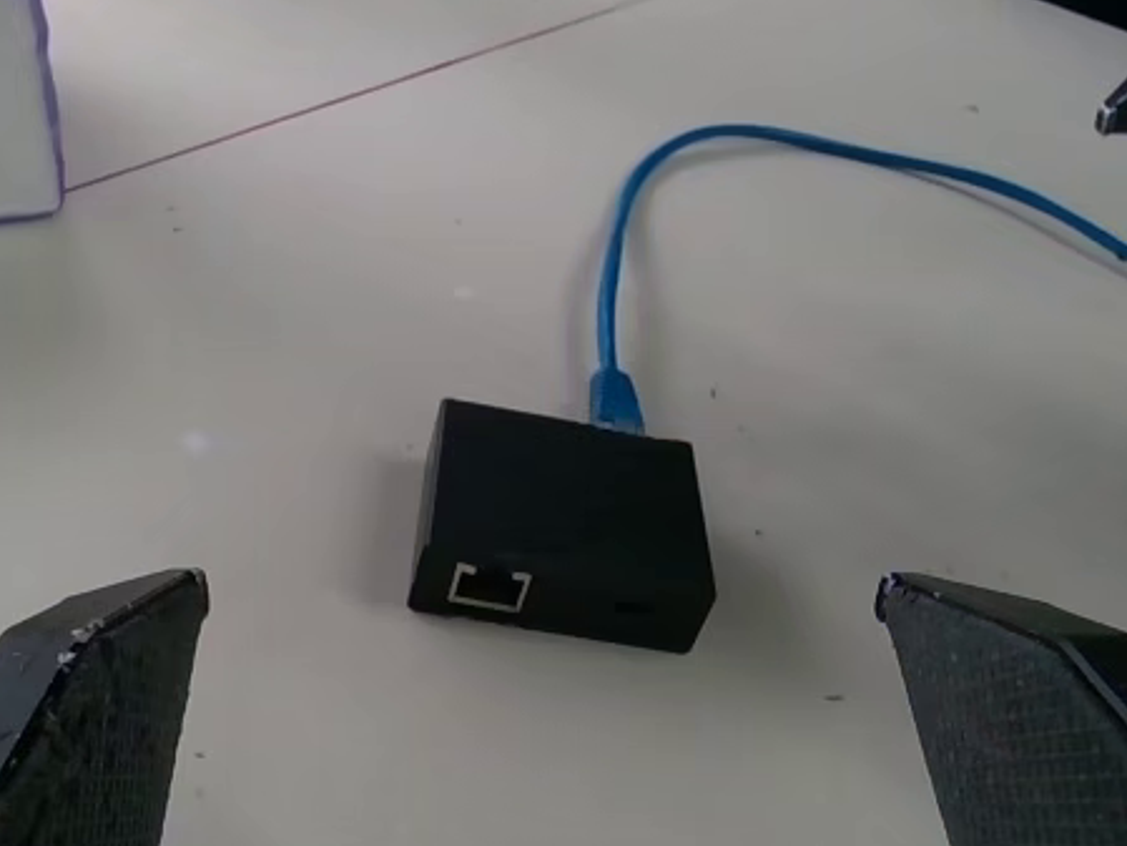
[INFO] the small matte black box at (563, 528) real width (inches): 2.1
